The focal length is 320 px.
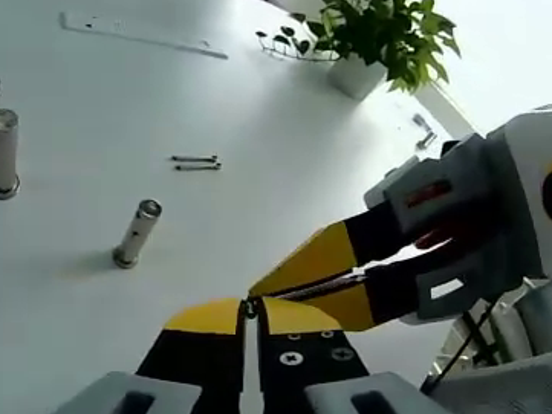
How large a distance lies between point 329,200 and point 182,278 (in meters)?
0.244

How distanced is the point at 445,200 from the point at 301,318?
0.086 m

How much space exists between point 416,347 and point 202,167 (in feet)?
1.061

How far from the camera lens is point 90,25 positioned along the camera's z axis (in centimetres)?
34.9

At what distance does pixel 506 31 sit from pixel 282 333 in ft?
9.137

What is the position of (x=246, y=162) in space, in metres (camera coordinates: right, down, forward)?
(-0.033, -0.051, 0.367)

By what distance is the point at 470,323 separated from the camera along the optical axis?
2027 mm

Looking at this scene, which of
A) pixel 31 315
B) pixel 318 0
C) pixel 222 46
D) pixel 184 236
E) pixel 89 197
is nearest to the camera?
pixel 31 315

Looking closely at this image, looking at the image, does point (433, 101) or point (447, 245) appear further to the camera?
point (433, 101)

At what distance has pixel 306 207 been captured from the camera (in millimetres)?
382

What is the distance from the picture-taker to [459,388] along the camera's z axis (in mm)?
275

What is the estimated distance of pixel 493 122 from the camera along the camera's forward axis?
199.0 cm

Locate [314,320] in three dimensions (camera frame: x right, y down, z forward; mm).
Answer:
(12, 36, 97)

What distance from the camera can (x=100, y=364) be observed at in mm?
156

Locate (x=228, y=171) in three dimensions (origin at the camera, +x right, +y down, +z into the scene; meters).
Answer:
(-0.050, -0.037, 0.338)

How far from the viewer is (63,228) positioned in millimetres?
190

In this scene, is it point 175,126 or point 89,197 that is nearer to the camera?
point 89,197

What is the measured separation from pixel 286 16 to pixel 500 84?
182.1cm

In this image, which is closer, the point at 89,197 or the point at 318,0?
the point at 89,197

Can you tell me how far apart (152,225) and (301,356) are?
13.1 centimetres

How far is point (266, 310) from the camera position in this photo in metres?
0.106

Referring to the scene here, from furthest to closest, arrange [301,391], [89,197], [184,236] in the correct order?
[184,236] → [89,197] → [301,391]

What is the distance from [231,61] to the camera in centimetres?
53.5
